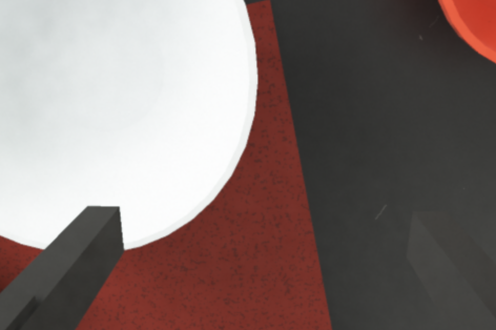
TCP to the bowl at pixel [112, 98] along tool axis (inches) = 2.9
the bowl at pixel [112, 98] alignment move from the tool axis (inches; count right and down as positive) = [-2.8, -1.2]
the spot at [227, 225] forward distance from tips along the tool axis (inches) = 3.1
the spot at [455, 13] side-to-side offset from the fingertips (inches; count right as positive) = +2.6
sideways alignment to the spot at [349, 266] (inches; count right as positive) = +1.8
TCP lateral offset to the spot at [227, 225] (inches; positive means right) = -0.8
